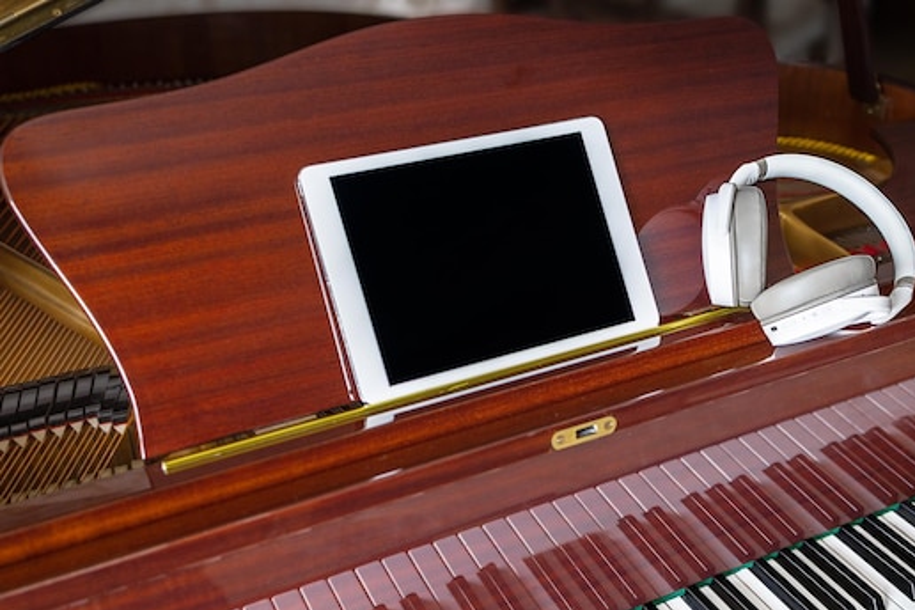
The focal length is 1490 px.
[request] Estimate the headphones located at [814, 284]'s real width, not how big it looks in the image. No need to be exact.
[reply] 6 in
[request] I need the length of the headphone ear cup located at [735, 245]. No need to be exact.
[reply] 3 in
[request] Estimate the tablet located at [476, 258]'s real width, not how big it looks in the image. No need to be exact.
[reply] 9 in
